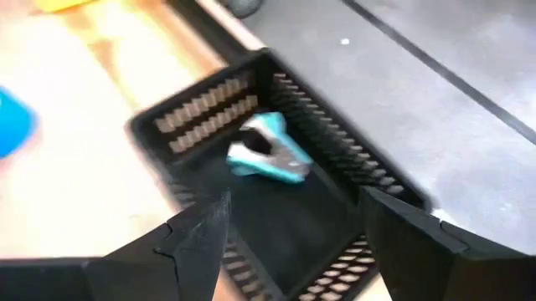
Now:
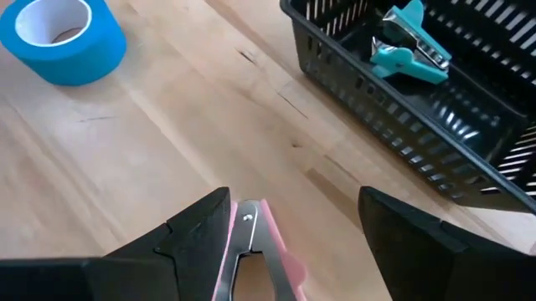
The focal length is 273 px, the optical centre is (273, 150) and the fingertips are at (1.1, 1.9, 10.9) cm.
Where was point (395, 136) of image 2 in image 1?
[240, 240]
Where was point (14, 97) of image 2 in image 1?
out of view
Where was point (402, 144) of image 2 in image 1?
[239, 254]
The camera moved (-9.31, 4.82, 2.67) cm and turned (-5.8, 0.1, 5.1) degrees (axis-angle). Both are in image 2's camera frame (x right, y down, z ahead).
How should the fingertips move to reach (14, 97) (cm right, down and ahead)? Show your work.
In image 1: out of view, so can't triangulate
Depth by eye: about 16.7 cm
Right of the camera: about -16.1 cm
Down from the camera: about -3.3 cm
From the fingertips = (right, down, depth) - fingertips = (-16.1, -3.3, 16.7) - (1.1, 1.9, 10.9) = (-17.2, -5.2, 5.8) cm
Between the fingers? no
